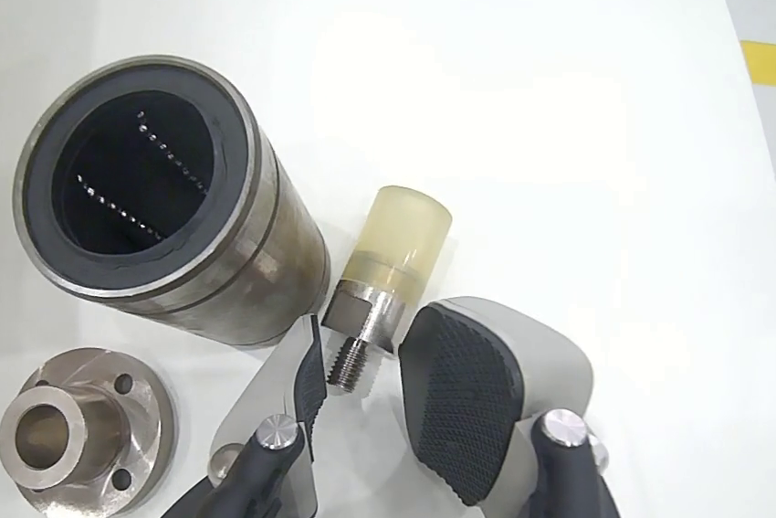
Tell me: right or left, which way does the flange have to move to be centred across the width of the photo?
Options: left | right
right
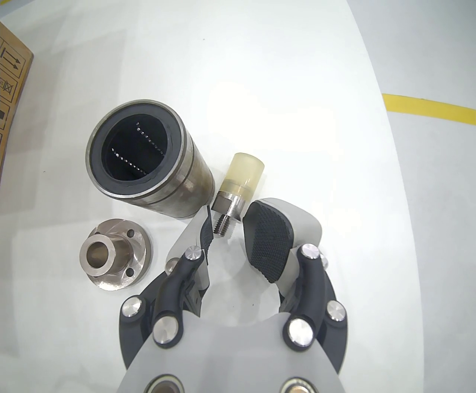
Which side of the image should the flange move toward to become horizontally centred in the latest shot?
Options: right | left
right
